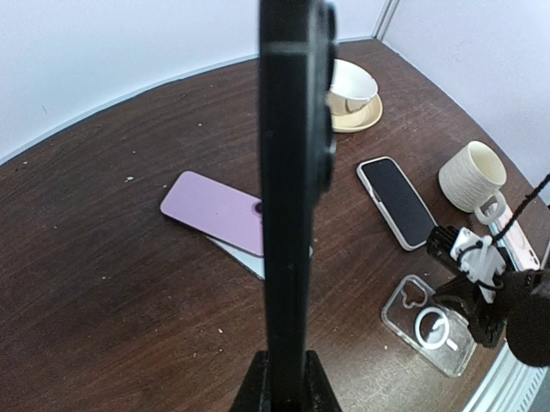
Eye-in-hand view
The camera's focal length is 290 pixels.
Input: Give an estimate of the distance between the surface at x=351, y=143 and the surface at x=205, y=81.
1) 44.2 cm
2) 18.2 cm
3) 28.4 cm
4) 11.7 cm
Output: 3
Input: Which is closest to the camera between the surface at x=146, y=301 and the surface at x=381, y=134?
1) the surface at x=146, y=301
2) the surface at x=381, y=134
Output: 1
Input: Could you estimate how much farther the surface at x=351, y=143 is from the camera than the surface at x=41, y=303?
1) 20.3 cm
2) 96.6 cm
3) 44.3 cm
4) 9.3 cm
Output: 1
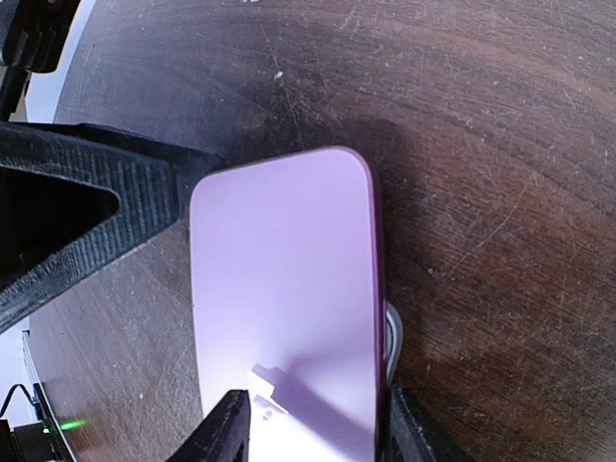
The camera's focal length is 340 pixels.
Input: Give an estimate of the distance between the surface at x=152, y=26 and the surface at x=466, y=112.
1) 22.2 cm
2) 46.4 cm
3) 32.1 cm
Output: 1
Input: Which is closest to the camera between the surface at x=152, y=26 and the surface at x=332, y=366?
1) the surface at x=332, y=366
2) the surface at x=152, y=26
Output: 1
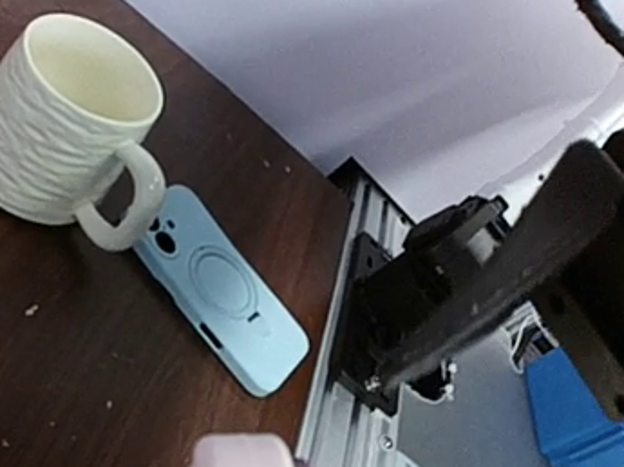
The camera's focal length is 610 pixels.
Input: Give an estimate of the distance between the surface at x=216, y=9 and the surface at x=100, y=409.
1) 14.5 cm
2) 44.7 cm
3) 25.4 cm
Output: 2
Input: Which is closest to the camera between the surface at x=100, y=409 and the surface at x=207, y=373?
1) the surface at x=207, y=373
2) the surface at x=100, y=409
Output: 2
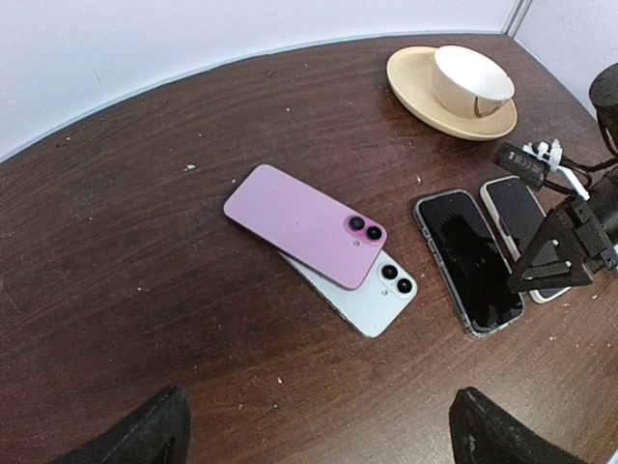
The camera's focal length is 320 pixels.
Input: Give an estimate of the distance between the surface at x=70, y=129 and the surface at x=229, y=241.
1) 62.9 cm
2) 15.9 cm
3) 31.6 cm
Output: 3
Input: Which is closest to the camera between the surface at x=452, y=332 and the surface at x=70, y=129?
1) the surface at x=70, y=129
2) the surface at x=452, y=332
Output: 2
